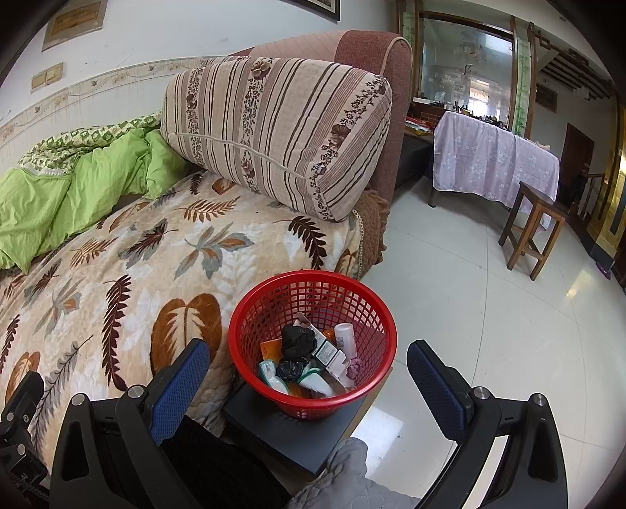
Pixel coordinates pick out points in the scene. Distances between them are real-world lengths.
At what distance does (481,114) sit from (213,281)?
3644 millimetres

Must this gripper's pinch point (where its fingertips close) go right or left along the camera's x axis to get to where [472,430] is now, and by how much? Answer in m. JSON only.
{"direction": "right", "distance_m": 0.047}

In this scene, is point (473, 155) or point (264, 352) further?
point (473, 155)

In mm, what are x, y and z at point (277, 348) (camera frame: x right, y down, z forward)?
(-47, 117, 345)

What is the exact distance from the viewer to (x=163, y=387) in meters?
0.070

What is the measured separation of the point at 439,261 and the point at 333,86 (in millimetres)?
1045

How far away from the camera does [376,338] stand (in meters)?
0.314

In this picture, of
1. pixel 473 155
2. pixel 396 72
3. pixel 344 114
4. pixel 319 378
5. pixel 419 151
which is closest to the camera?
pixel 319 378

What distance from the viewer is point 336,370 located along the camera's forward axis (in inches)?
12.21

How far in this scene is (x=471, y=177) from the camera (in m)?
1.332

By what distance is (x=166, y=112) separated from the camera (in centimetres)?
58.5

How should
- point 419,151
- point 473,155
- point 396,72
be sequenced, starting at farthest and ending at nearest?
point 419,151, point 473,155, point 396,72

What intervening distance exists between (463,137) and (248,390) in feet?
5.938

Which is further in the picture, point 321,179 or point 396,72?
point 396,72

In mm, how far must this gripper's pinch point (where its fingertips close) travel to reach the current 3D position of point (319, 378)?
219

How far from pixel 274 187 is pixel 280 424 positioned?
478 millimetres

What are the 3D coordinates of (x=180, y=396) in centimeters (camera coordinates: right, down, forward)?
(-5.2, 5.2, 7.8)

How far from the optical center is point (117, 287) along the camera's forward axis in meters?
0.330

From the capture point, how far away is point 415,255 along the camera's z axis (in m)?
1.143

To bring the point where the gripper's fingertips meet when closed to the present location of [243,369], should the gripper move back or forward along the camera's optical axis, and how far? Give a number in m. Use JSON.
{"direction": "forward", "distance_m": 0.106}

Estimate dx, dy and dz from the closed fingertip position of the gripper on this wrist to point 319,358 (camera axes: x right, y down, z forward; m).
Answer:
(0.014, 0.091, 0.199)

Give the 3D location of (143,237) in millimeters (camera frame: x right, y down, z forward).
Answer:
(-381, -75, 456)

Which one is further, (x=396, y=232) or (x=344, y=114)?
(x=396, y=232)

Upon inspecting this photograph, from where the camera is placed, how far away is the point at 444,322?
819 millimetres

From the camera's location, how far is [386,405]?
2.002ft

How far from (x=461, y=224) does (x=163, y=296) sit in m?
1.770

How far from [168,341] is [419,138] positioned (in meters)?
2.401
